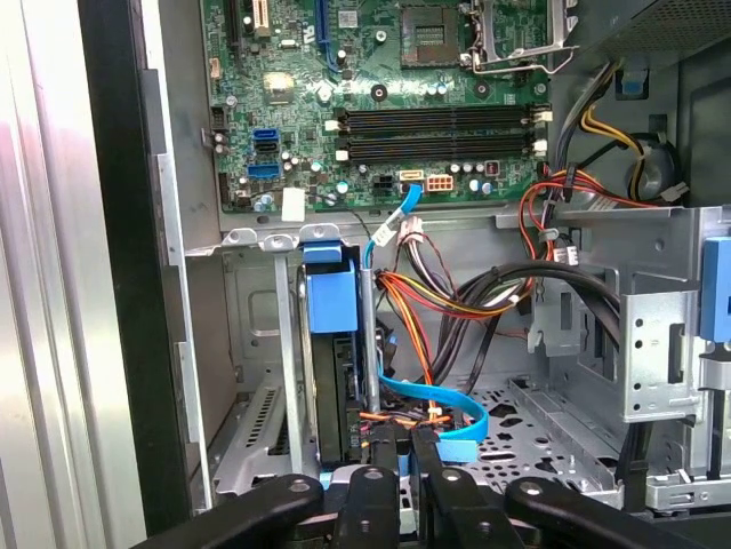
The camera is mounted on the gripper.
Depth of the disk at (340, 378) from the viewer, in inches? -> 8 inches.
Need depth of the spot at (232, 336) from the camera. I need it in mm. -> 355 millimeters.
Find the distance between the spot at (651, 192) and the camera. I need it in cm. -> 35 centimeters.
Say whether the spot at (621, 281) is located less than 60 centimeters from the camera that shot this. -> Yes.
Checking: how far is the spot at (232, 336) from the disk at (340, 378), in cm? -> 17 centimeters.
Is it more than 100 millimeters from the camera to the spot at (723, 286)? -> Yes.
